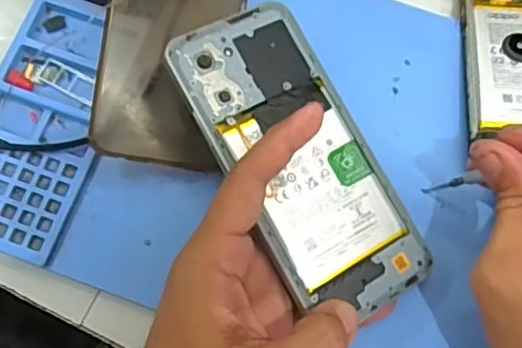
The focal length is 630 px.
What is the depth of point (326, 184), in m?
0.313
